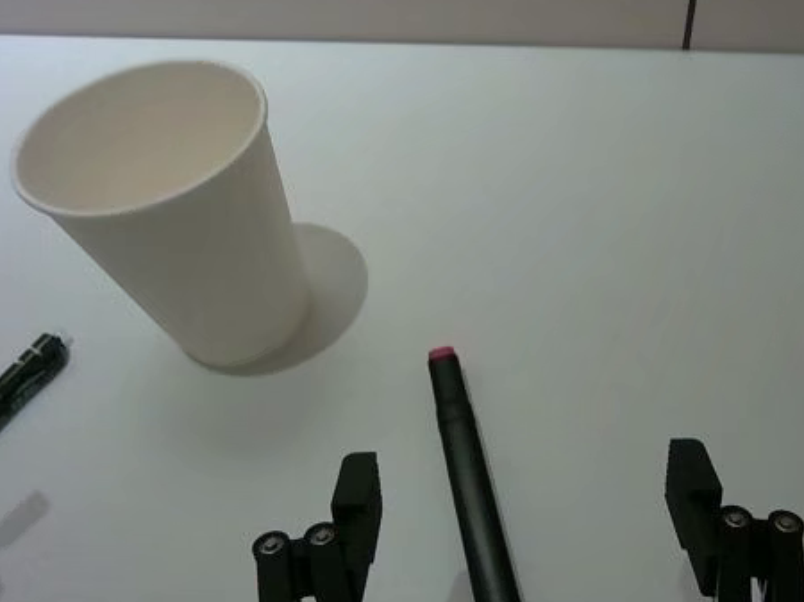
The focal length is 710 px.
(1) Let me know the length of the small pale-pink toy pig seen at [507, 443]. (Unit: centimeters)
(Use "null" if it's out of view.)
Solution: null
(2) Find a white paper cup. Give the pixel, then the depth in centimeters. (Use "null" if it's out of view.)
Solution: [170, 215], 22.8 centimetres
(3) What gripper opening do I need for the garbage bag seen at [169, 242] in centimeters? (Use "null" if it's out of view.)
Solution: null
